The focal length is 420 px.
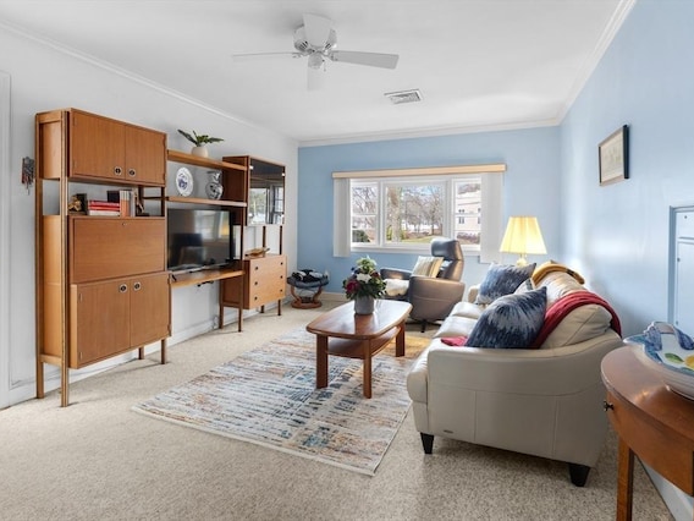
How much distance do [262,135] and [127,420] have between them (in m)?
4.04

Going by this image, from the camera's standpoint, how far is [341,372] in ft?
11.1

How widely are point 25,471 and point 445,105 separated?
4564mm

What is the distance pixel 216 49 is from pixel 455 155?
139 inches

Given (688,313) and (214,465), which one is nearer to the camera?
(688,313)

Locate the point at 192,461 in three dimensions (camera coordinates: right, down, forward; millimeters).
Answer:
(-789, 1026, 2145)

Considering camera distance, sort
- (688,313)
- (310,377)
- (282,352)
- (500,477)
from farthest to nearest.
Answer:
1. (282,352)
2. (310,377)
3. (500,477)
4. (688,313)

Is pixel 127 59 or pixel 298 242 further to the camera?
pixel 298 242

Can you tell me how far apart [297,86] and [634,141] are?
2.76 meters

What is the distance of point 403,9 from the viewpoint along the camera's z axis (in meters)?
2.54

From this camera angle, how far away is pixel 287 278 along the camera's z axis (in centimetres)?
624

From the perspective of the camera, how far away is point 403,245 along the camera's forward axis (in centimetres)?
616

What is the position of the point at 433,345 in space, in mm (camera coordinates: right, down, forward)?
(460, 454, 2267)

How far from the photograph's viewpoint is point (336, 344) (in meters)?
3.16

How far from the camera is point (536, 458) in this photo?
7.18 ft

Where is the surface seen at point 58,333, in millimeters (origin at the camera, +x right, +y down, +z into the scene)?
(-1966, 494, 2845)

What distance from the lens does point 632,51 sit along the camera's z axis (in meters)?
2.38

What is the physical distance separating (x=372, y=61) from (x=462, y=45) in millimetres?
733

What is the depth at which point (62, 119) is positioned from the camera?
2694mm

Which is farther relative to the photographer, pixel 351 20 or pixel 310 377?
pixel 310 377

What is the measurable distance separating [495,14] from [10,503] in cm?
357

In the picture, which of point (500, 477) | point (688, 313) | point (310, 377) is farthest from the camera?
point (310, 377)

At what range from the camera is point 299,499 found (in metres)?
1.86
